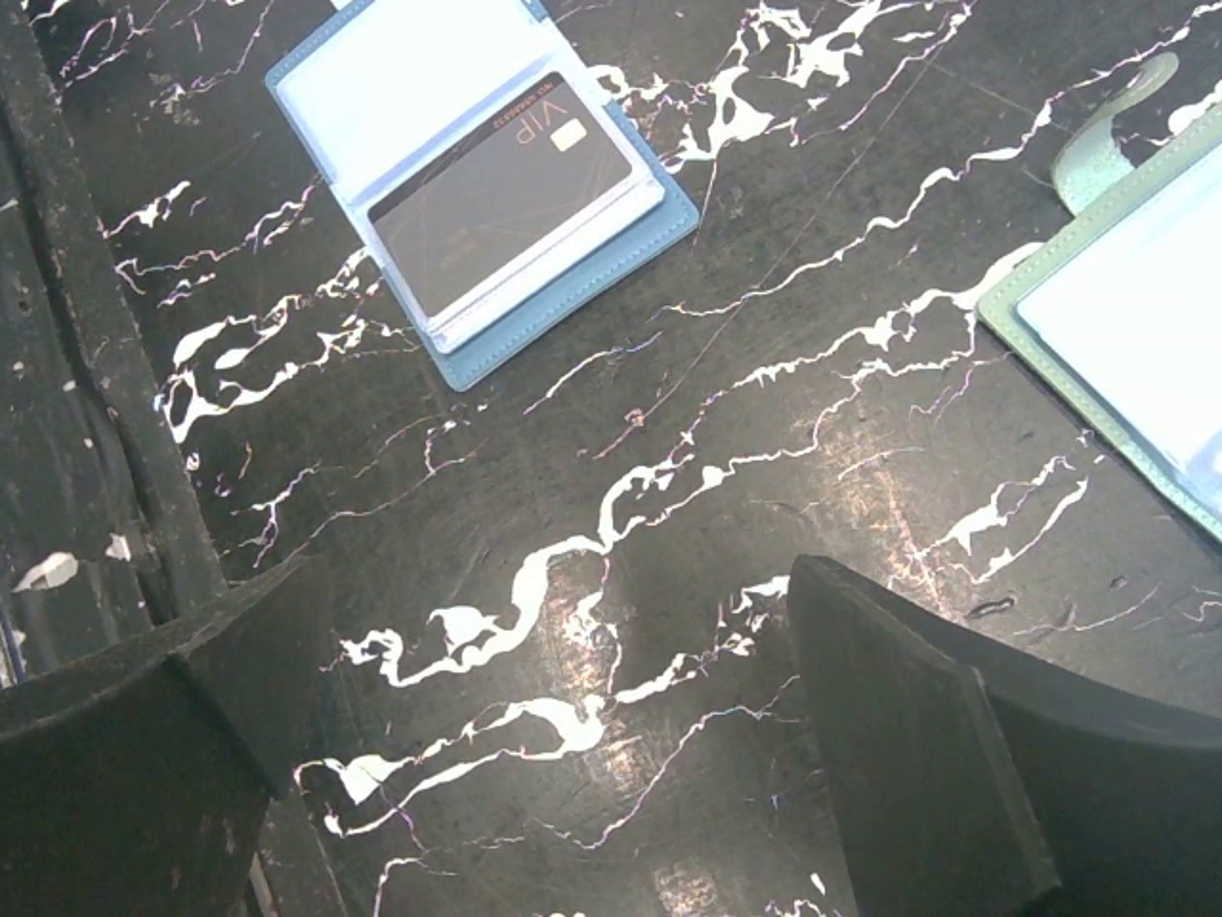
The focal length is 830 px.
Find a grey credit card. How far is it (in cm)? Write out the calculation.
Pixel: (518, 176)
Endpoints: (397, 265), (596, 119)
Apparent size = sqrt((596 - 397)^2 + (265 - 119)^2) = 247 px
Physical size ≈ 8.5 cm
Depth = focal length * physical size / apparent size = 830 * 8.5 / 247 = 28.6 cm
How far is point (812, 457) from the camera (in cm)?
26.0
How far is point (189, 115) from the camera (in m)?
0.343
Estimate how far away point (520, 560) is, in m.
0.279
